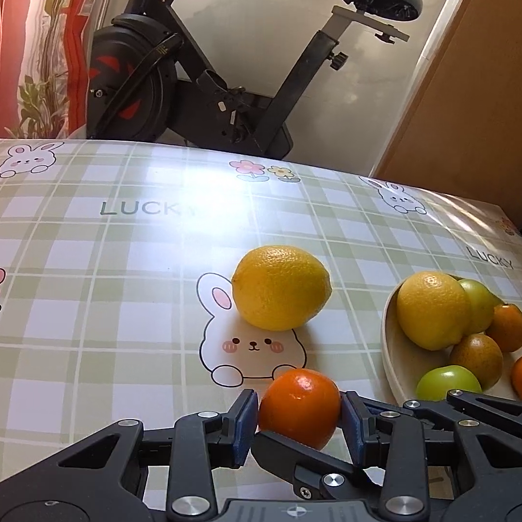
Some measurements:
Should someone behind the camera, looking the same way, grab the beige plate at (405, 363) with their right or left hand to avoid reaching across their body?
=> right
If the camera had to face away from the beige plate at (405, 363), which way would it rotate, right or left?
=> left
